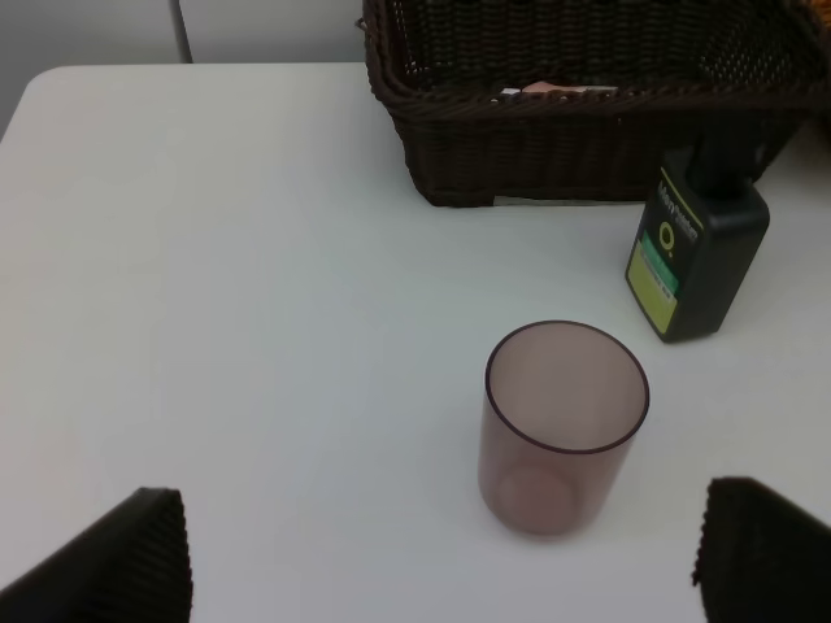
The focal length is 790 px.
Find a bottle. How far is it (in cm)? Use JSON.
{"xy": [705, 221], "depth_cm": 39.1}
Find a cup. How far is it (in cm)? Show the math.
Location: (566, 390)
Edges: (556, 533), (572, 322)
Size in pixels = √((572 - 556)² + (533 - 322)²) = 212 px
True size ≈ 9.9 cm
Depth = focal length · true size / size in pixels = 790 · 9.9 / 212 = 36.9 cm
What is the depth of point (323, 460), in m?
0.405
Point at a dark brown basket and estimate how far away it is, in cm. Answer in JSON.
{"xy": [691, 64], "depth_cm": 62.2}
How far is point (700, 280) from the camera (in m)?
0.417
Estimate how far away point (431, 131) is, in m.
0.469
